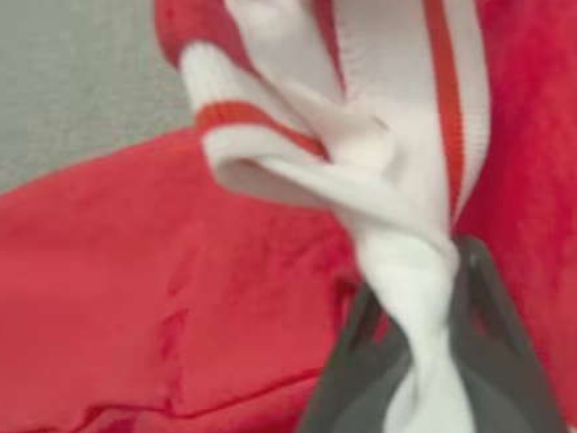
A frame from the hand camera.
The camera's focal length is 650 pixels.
Query: How much farther into the scene does the surface at 135,223 lie than the surface at 532,159, in cm?
Result: 6.1
Query: Find the distance between the surface at 176,295 and the camera. Give it in cm.
Result: 16.0
Query: Any idea how far the surface at 176,295 is from the surface at 98,19, in cm?
Result: 17.2
Query: distance from camera to the surface at 114,318, in cm?
Result: 16.7
Query: The surface at 1,169 is further than the surface at 258,394 by how much, in cm?
Result: 11.6
Query: Determine whether the surface at 98,19 is located at a distance greater than 20 cm from the camera. True or false?
Result: true
